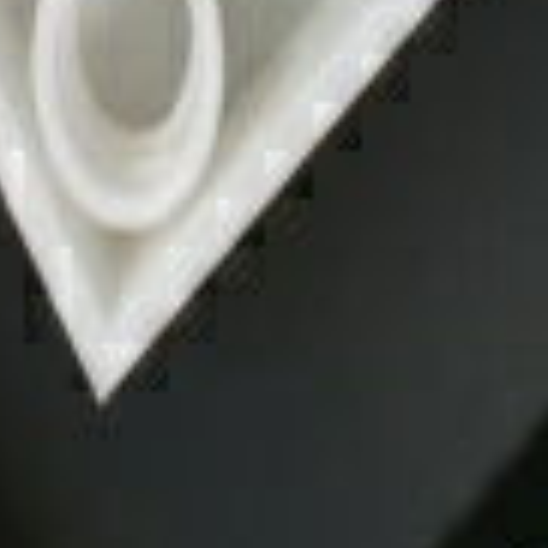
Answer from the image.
> I'd like the distance from the camera to point (364, 430).
around 20.6 centimeters
> Give me the depth of the round socket at (129, 39).
around 18.6 centimeters
> How far is point (364, 430) from the round socket at (129, 39)?
around 6.9 centimeters
